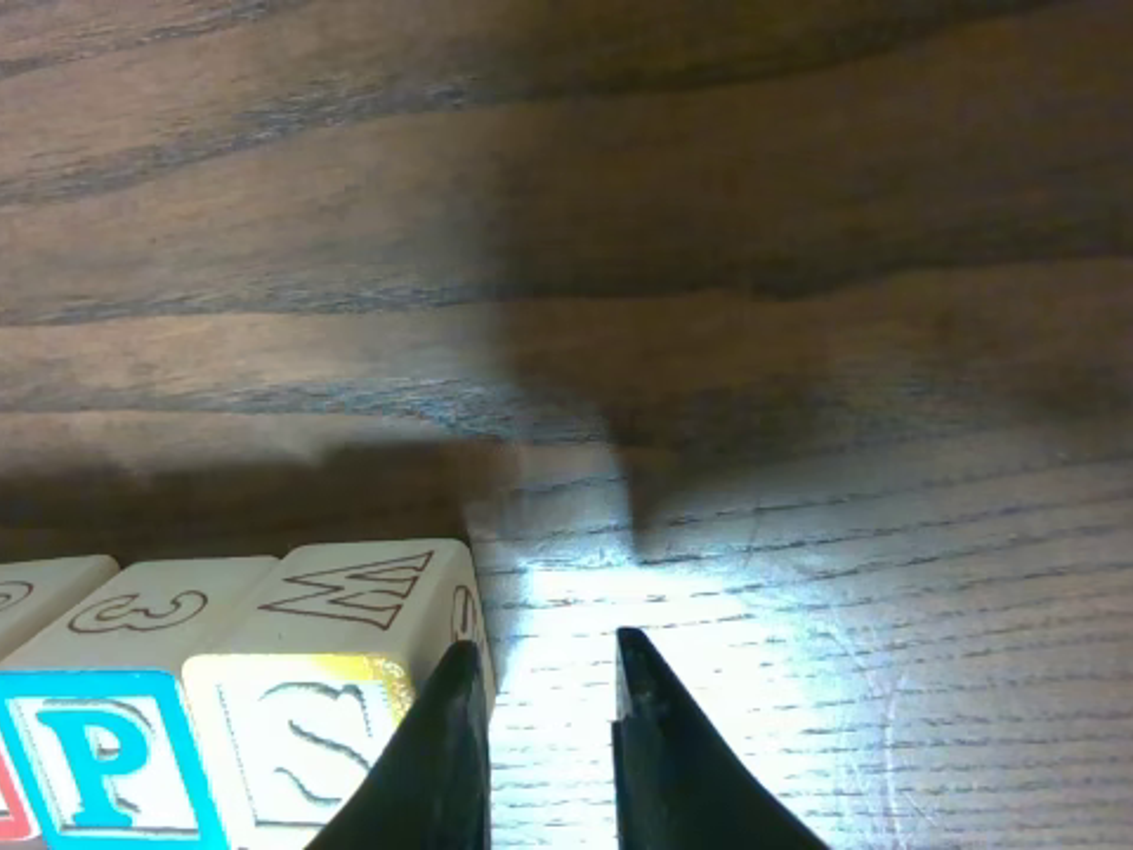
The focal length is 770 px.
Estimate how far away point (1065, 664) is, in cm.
10.4
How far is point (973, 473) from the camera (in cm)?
9.9
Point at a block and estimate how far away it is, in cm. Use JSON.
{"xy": [300, 681], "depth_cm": 9.1}
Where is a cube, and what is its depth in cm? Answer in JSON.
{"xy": [86, 692], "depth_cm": 9.7}
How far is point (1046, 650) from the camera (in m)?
0.104
